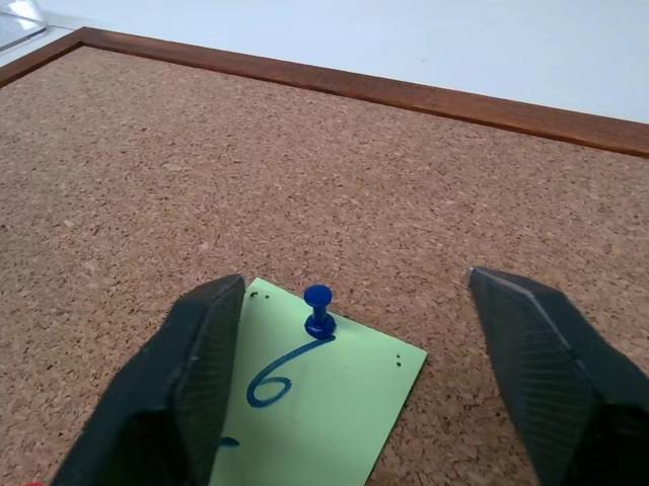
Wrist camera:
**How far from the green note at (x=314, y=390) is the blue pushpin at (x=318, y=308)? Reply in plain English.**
The distance is about 19 mm.

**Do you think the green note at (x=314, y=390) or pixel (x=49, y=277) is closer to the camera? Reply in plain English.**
The green note at (x=314, y=390), I think.

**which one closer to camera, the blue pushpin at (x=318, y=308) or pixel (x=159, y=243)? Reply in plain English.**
Going with the blue pushpin at (x=318, y=308).

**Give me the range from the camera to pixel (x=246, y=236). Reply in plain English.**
Maybe 126 mm.

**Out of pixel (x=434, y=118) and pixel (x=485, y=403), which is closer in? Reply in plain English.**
Pixel (x=485, y=403) is the nearer one.

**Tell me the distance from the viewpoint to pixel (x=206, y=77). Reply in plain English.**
It's about 201 mm away.

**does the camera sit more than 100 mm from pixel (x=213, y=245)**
Yes

